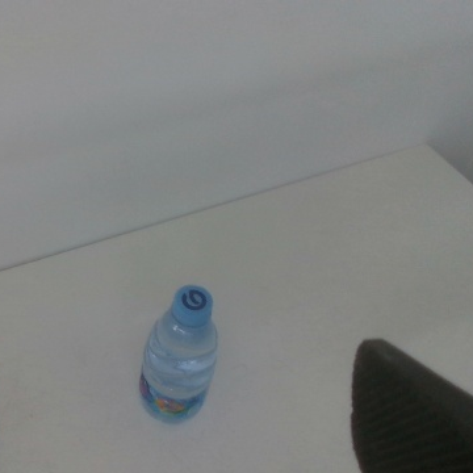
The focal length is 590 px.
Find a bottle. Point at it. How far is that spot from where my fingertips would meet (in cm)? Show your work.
Where the fingertips would meet: pixel (171, 391), depth ≈ 11.9 cm
Bottle: pixel (179, 354), depth ≈ 47.1 cm
Forward = object depth − fingertip depth = 47.1 − 11.9 = 35.2 cm
Right of the fingertips ≈ 1.8 cm
Down from the fingertips ≈ 6.2 cm
Straight-line distance = √(forward² + right² + down²) = √(35.2² + 1.8² + 6.2²) = 35.8 cm
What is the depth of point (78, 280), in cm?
68.6
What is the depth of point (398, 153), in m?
0.87
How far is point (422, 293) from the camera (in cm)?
69.5
